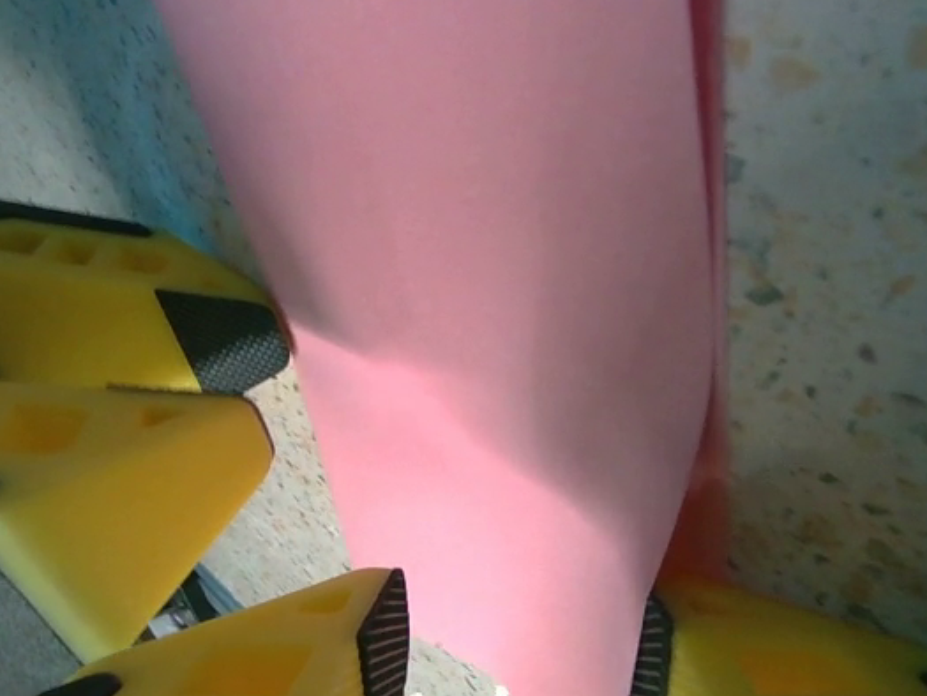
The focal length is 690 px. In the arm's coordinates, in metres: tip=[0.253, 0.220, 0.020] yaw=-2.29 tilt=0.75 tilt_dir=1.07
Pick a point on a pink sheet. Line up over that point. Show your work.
Pink sheet: at (452, 103)
Where the gripper would land: (572, 544)
Offset right in the image ≈ -0.019 m
Offset up in the image ≈ 0.060 m
Image right, in the arm's axes = (cos(yaw), sin(yaw)) = (cos(-2.29), sin(-2.29)) = (-0.659, -0.752)
Image up, in the arm's axes = (-sin(yaw), cos(yaw)) = (0.752, -0.659)
Move = offset right · image right + offset up · image up = -0.019 · (-0.659, -0.752) + 0.060 · (0.752, -0.659) = (0.058, -0.025) m
Goal = tip + move = (0.253, 0.220) + (0.058, -0.025) = (0.311, 0.195) m
Distance to move = √(0.058² + (-0.025)²) = 0.063 m
Lined up before moving (within 0.02 m)? 0.063 ≥ 0.02, so no
